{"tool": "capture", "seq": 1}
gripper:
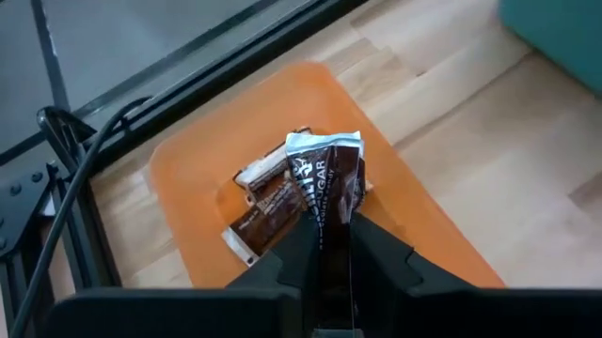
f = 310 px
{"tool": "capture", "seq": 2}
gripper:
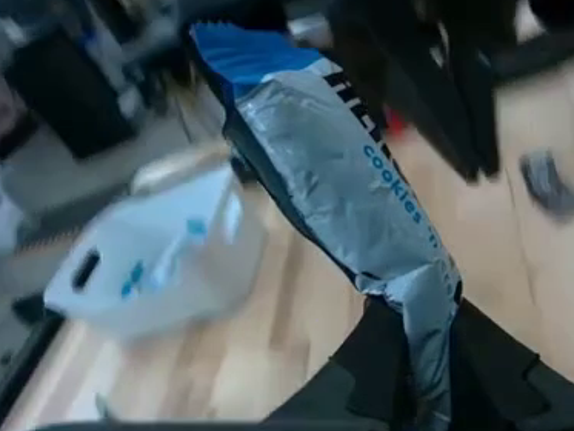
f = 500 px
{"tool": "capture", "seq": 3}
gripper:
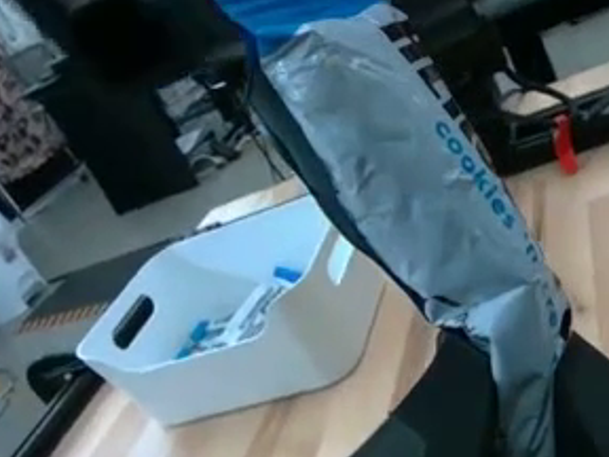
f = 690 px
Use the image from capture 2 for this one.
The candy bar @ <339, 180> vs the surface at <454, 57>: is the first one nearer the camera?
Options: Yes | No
Yes
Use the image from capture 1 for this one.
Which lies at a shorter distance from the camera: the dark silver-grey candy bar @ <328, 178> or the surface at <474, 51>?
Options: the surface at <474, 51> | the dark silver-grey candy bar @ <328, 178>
the dark silver-grey candy bar @ <328, 178>
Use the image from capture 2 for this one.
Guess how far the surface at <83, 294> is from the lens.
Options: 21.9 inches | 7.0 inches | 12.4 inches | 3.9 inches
21.9 inches
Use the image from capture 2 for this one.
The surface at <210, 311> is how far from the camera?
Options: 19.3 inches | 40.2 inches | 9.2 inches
19.3 inches
